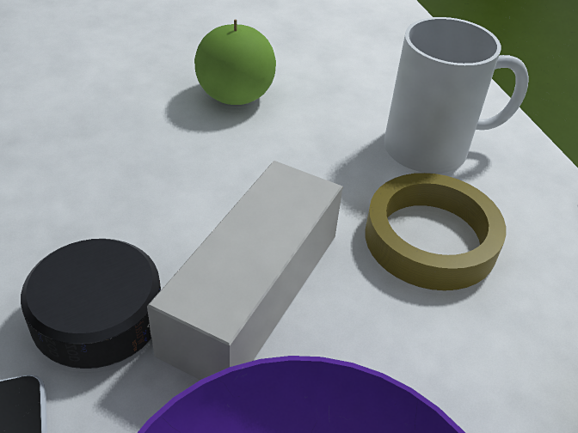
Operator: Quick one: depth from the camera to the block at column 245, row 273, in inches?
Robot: 15.7 in.
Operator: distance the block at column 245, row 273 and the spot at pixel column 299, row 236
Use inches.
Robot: 1.9 in.
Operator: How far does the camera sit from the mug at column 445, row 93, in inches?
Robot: 19.9 in.
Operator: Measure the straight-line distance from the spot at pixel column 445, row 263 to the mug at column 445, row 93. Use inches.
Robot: 5.4 in.
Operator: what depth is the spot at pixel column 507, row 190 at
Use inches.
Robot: 21.7 in.
